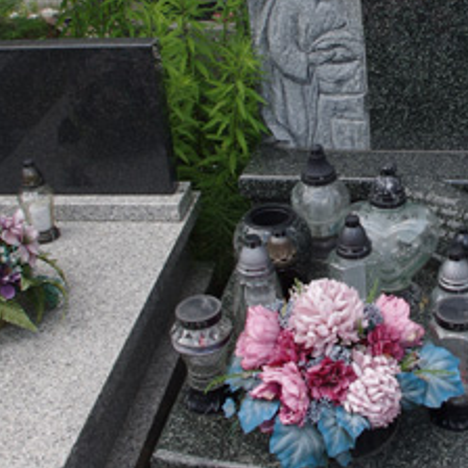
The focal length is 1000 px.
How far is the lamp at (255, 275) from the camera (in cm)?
214.7
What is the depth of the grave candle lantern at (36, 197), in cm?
269.3
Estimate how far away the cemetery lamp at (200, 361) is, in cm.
197.2
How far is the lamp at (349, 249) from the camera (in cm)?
216.6
